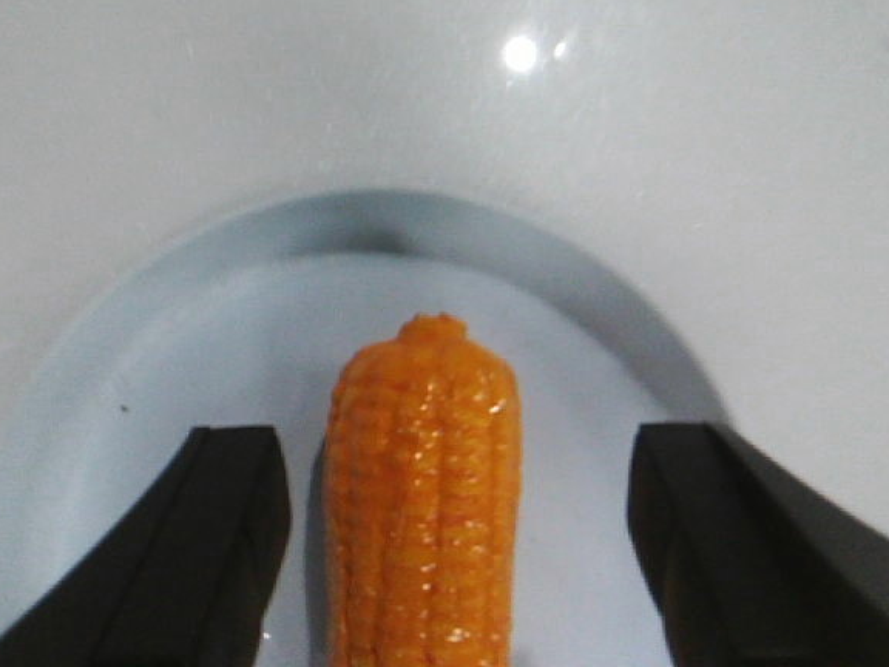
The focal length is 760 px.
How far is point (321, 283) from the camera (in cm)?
19.5
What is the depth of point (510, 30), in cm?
21.4
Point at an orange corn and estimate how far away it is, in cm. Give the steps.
Location: (422, 451)
Opposite edges: (324, 490), (519, 490)
Size in pixels = 519 - 324 = 195 px
Actual size ~ 4.1 cm
Distance = focal length * actual size / size in pixels = 760 * 4.1 / 195 = 16.0 cm
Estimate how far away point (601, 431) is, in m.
0.196
